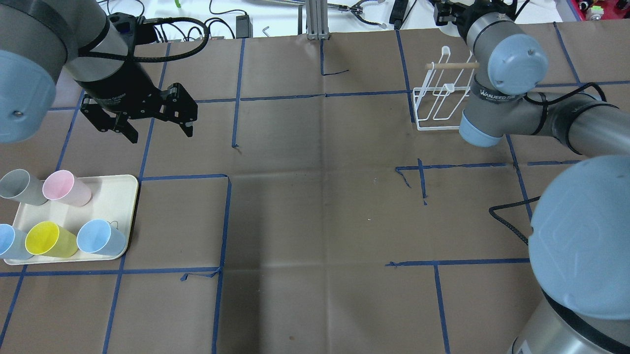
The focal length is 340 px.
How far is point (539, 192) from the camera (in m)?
0.83
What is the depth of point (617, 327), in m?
0.24
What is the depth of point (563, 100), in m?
0.55
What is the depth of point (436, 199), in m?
0.84
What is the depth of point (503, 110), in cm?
56.1
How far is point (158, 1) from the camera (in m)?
1.30
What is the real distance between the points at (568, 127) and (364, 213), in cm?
44.4
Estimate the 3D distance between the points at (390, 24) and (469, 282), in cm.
86.8
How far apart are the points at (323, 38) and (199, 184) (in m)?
0.57
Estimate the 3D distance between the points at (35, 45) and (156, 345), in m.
0.67
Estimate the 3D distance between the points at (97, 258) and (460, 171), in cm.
91.2
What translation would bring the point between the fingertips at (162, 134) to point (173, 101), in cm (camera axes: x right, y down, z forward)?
5.5, -3.5, -8.8
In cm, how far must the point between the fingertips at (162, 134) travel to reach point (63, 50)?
26.3
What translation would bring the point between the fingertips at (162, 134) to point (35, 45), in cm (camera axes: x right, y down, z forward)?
2.6, -3.7, -29.0
